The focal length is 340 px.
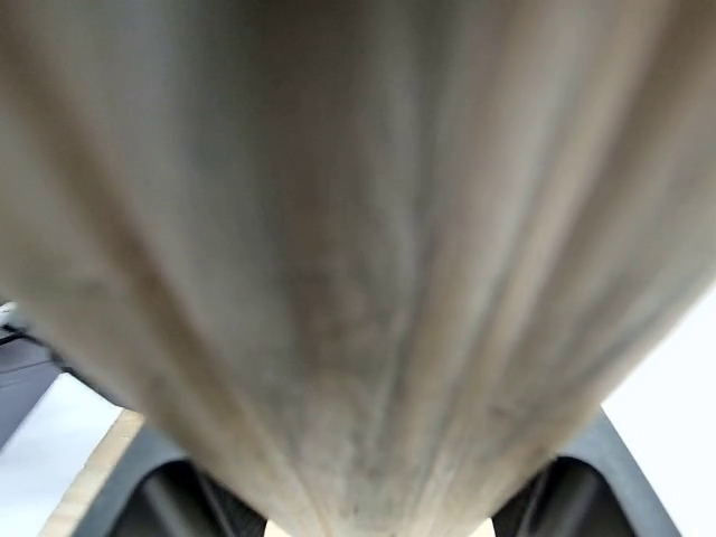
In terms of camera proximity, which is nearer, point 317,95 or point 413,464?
point 317,95

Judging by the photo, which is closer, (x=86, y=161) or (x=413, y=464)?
(x=86, y=161)

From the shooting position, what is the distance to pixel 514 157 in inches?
1.48

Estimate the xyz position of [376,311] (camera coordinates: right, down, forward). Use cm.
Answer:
(0.1, 0.4, 4.9)

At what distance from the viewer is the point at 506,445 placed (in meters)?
0.06

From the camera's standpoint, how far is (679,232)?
42 millimetres

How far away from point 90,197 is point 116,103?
1.3 cm

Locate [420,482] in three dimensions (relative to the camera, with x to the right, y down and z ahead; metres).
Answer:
(0.009, 0.036, 0.062)

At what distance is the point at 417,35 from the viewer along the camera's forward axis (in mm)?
31

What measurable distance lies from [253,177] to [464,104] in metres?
0.02

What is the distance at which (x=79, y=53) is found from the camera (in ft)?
0.12

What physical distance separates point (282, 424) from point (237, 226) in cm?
3.3

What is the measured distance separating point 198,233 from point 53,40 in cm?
2.6

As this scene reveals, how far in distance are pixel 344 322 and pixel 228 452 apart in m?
0.03

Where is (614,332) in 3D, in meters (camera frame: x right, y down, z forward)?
(0.036, 0.007, 0.050)

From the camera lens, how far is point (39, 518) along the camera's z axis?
0.21m

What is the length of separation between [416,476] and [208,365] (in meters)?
0.04

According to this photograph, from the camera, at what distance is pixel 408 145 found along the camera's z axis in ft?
0.12

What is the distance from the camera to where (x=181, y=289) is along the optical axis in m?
0.04

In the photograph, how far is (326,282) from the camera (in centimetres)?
4.7
